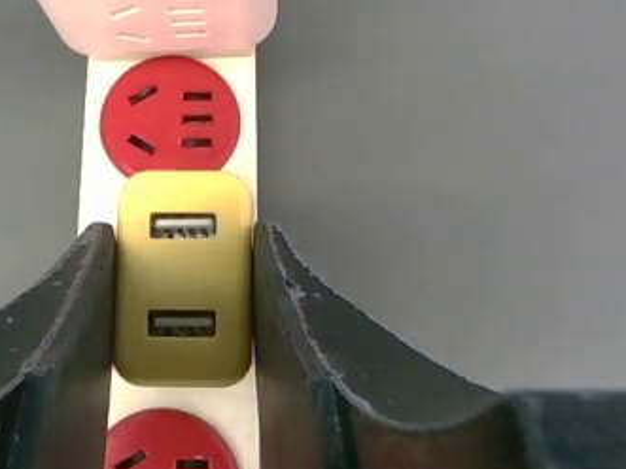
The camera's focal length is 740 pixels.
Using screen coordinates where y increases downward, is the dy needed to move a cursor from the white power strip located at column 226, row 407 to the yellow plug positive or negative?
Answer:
negative
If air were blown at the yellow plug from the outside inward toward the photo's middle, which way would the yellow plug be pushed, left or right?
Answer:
right
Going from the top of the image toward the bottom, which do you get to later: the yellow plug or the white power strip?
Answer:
the white power strip
